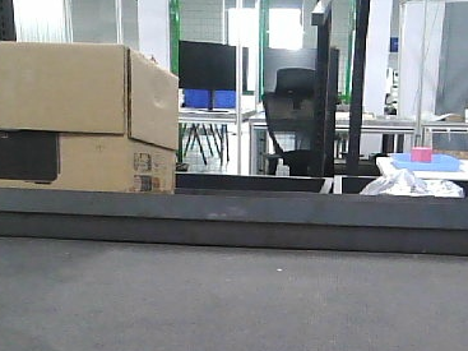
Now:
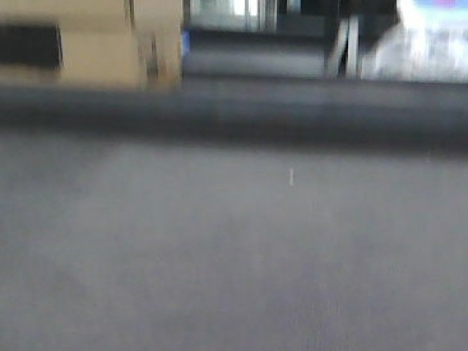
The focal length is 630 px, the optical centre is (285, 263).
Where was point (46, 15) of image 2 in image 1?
[47, 130]
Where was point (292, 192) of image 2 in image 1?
[280, 281]
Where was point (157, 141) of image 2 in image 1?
[145, 244]
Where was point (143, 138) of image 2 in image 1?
[132, 242]
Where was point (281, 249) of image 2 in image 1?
[268, 323]
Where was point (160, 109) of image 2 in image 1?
[150, 214]
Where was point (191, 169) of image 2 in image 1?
[179, 264]
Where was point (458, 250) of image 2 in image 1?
[453, 325]
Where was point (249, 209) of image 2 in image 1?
[236, 294]
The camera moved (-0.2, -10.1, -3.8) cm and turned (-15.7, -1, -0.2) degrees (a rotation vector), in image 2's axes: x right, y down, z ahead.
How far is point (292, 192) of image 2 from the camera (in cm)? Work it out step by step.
Same point in image 1: (280, 281)
Lens distortion: small
With the camera's turn undone = (280, 281) rotated by (15.7, 1, 0.2) degrees = (291, 105)
Disparity in y = 105 - 192 = -87 px
Pixels from centre = 105 - 263 = -158 px
Depth = (focal length * move down - pixels from centre * move ahead) / disparity = (630 * (-10.1) - (-158) * (-3.8)) / (-87) = (-6363 - 600.4) / (-87) = -6963.4 / (-87) = 80.0 cm
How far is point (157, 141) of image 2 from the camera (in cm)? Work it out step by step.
Same point in image 1: (145, 244)
Lens distortion: small
With the camera's turn undone = (145, 244) rotated by (15.7, 1, 0.2) degrees = (151, 65)
Disparity in y = 65 - 141 = -76 px
Pixels from centre = 65 - 263 = -198 px
Depth = (focal length * move down - pixels from centre * move ahead) / disparity = (630 * (-10.1) - (-198) * (-3.8)) / (-76) = (-6363 - 752.4) / (-76) = -7115.4 / (-76) = 93.6 cm
